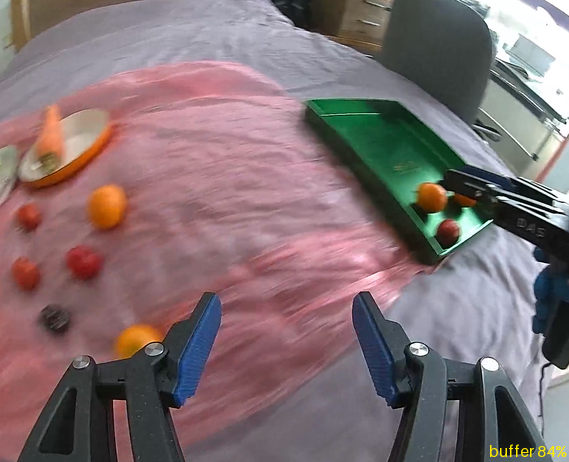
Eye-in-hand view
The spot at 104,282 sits 193 millimetres from the camera.
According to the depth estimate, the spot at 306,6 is 1239 millimetres from the camera.
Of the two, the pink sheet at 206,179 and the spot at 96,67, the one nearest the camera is the pink sheet at 206,179.
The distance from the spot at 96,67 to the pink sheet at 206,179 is 580 millimetres.
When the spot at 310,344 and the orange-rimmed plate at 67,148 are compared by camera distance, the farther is the orange-rimmed plate at 67,148.
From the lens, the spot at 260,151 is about 300 millimetres away.
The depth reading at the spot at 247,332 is 184 millimetres.
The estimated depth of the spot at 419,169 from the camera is 362 millimetres.
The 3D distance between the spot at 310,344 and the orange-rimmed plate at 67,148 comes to 408 millimetres.
